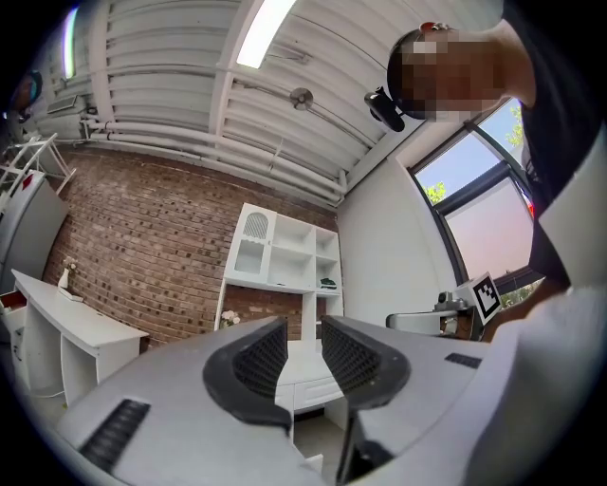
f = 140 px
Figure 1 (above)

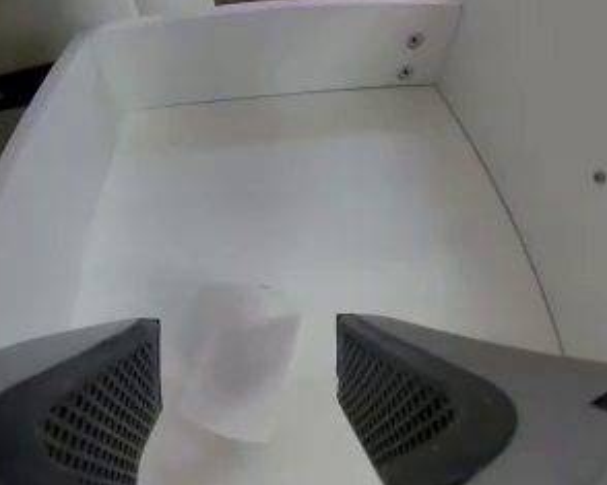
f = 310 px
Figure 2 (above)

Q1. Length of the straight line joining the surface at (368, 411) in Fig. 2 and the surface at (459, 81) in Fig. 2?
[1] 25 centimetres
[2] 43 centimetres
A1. 1

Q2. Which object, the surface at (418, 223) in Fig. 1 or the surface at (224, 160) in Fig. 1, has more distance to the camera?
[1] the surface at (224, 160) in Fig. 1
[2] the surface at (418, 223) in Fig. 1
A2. 1

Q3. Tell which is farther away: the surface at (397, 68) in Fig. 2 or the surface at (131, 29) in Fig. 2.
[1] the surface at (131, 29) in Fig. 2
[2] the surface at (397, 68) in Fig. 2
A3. 2

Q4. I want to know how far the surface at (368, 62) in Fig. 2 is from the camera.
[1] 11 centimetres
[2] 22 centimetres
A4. 2

